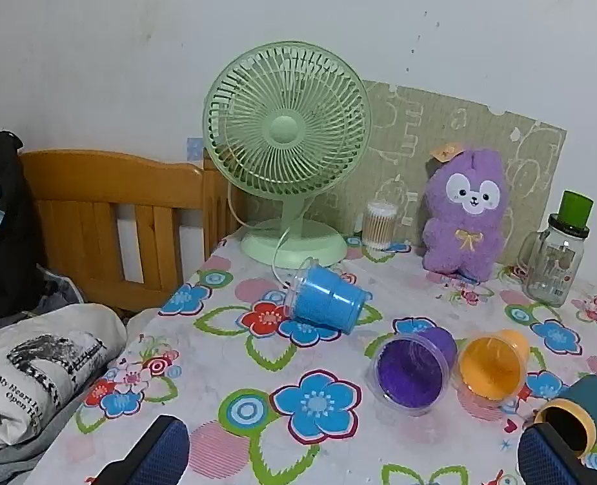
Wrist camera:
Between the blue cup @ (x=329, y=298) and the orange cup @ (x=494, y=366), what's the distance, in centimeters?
approximately 19.5 cm
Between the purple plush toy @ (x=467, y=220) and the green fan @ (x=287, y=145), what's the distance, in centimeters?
approximately 30.5 cm
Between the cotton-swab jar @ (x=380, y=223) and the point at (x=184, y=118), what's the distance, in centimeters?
approximately 42.2 cm
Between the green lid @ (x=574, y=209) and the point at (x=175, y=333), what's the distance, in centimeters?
approximately 58.5 cm
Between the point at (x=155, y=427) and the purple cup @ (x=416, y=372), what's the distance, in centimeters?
approximately 31.2 cm
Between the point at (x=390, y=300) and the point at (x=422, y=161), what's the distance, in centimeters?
approximately 27.7 cm
